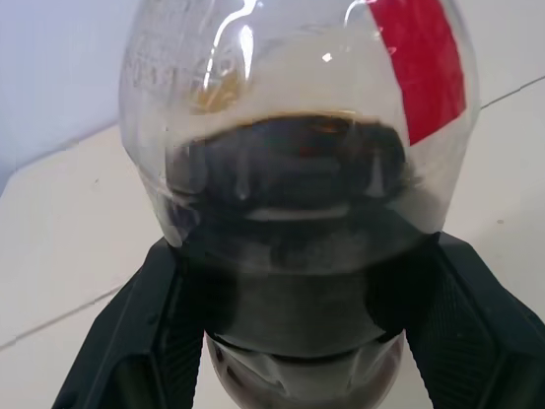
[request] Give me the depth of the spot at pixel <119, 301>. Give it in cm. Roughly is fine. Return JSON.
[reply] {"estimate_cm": 7}
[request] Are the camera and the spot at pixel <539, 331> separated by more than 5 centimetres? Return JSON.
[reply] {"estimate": true}
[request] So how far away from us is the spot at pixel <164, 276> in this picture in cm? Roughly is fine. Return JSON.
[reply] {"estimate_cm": 7}
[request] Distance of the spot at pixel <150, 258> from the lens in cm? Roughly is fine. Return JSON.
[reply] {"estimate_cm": 8}
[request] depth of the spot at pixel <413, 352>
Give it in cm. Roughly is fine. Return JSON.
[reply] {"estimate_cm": 8}
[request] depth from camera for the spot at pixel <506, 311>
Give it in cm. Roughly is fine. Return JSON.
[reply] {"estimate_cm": 6}
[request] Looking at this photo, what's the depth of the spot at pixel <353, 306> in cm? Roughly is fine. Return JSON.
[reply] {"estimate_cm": 7}
